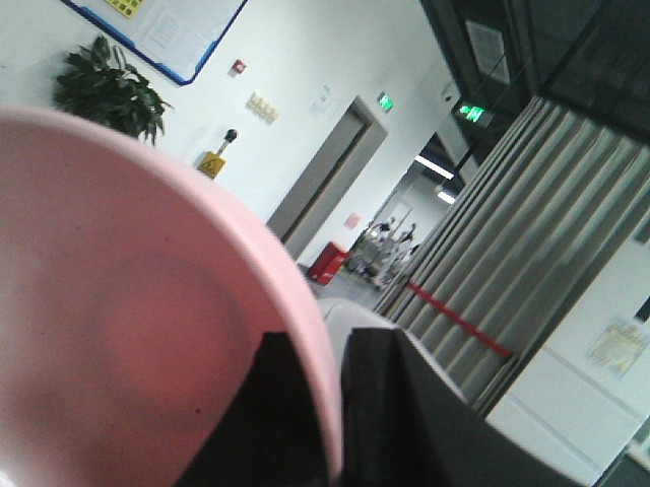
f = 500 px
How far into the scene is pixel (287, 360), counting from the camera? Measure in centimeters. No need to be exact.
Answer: 10 cm.
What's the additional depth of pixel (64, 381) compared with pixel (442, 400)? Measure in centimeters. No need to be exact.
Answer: 7 cm.
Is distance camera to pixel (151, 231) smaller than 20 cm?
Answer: Yes.
